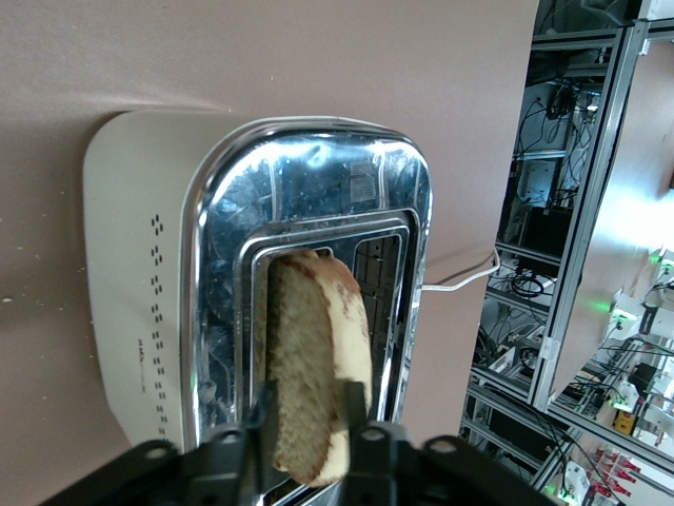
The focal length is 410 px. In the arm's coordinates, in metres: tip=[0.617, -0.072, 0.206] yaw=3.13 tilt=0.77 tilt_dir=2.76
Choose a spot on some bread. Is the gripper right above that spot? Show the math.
Bread: at (316, 368)
Where the gripper would land: (312, 403)
Gap right in the picture ≈ 0.004 m
Gap up in the picture ≈ 0.015 m
Picture right, in the arm's axes = (cos(yaw), sin(yaw)) = (cos(3.13), sin(3.13)) = (-1.000, 0.012)
Picture up, in the arm's axes = (-sin(yaw), cos(yaw)) = (-0.012, -1.000)
Move = gap right × picture right + gap up × picture up = 0.004 × (-1.000, 0.012) + 0.015 × (-0.012, -1.000) = (-0.004, -0.015) m
New position = tip + move = (0.617, -0.072) + (-0.004, -0.015) = (0.613, -0.087) m
Distance to move = √((-0.004)² + (-0.015)²) = 0.016 m
Lined up (within 0.02 m)? 0.016 < 0.02, so yes
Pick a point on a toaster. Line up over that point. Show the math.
Toaster: at (158, 286)
Where the gripper would land: (312, 403)
Gap right in the picture ≈ -0.031 m
Gap up in the picture ≈ 0.041 m
Picture right, in the arm's axes = (cos(yaw), sin(yaw)) = (cos(3.13), sin(3.13)) = (-1.000, 0.012)
Picture up, in the arm's axes = (-sin(yaw), cos(yaw)) = (-0.012, -1.000)
Move = gap right × picture right + gap up × picture up = -0.031 × (-1.000, 0.012) + 0.041 × (-0.012, -1.000) = (0.031, -0.041) m
New position = tip + move = (0.617, -0.072) + (0.031, -0.041) = (0.648, -0.113) m
Distance to move = √(0.031² + (-0.041)²) = 0.051 m
Already lined up (within 0.02 m)? 0.051 ≥ 0.02, so no
